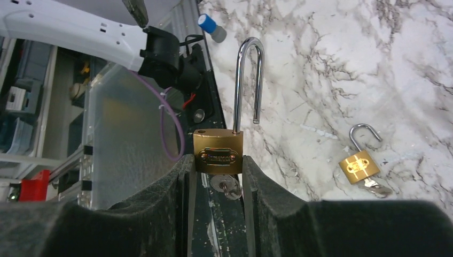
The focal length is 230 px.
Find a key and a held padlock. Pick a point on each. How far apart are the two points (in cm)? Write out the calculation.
Key: pixel (229, 187), depth ≈ 15.0 cm
Held padlock: pixel (218, 151), depth ≈ 13.7 cm
Offset in the image plane ≈ 2.5 cm
Depth offset = 15.0 − 13.7 = 1.3 cm
Total distance = √(offset in the image plane² + depth offset²) = √(2.5² + 1.3²) = 2.8 cm
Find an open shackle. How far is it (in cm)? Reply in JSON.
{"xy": [248, 80], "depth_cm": 43.9}
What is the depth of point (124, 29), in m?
0.38
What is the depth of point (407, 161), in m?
0.27
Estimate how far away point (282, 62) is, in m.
0.40
